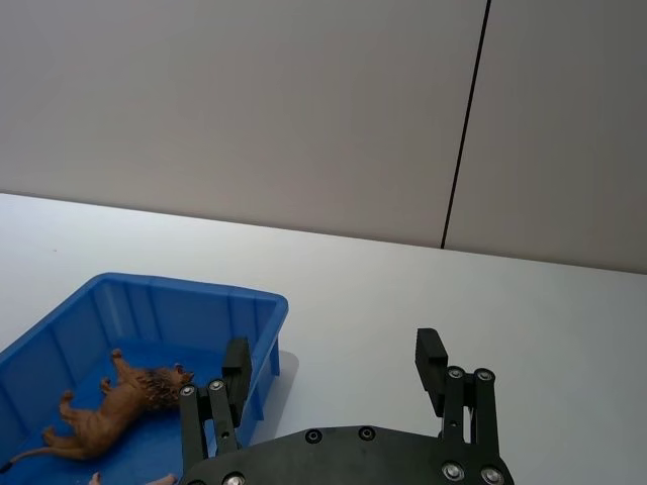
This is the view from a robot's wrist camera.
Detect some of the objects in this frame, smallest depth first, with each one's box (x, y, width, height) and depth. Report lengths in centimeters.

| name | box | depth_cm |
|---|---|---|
| brown lion figurine | [0, 350, 193, 123] | 29.5 |
| blue plastic bin | [0, 274, 288, 211] | 36.3 |

